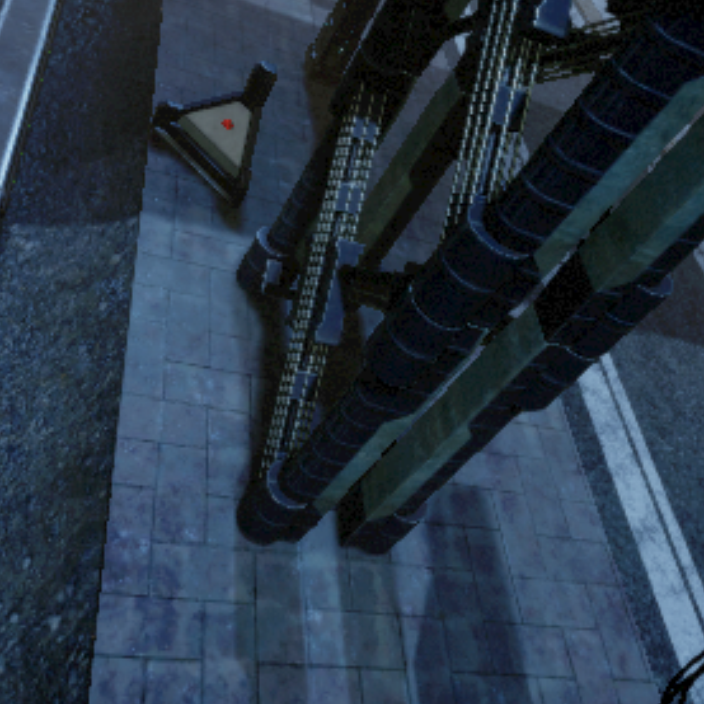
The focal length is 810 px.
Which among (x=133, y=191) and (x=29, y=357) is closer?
(x=29, y=357)

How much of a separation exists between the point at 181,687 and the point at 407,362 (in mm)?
2912

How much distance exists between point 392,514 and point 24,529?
3.00 m

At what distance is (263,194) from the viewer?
945 cm

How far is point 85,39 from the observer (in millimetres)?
11059

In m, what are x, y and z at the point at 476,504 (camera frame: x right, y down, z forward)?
(1.18, 1.38, 8.26)

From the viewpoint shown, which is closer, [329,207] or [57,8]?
[329,207]

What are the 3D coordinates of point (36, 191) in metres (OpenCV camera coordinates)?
(-3.70, -1.90, 9.22)

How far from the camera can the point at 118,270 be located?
27.0ft

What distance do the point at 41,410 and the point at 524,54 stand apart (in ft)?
17.5

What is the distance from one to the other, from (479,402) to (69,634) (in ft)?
11.1

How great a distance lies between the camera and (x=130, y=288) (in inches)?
313

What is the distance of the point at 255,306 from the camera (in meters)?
8.40

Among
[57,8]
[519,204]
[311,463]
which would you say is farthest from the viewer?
[57,8]

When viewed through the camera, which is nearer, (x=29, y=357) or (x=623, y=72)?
(x=623, y=72)

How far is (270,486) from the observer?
6.50 metres

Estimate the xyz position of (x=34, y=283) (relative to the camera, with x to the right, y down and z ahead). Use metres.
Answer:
(-3.34, -0.76, 8.44)

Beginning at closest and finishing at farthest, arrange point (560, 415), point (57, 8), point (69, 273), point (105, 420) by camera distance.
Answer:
point (105, 420) → point (69, 273) → point (560, 415) → point (57, 8)

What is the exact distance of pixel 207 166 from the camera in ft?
30.0

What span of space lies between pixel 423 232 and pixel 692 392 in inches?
160

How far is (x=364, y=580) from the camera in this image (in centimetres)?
726

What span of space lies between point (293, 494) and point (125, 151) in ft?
16.5

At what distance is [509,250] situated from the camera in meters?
4.38
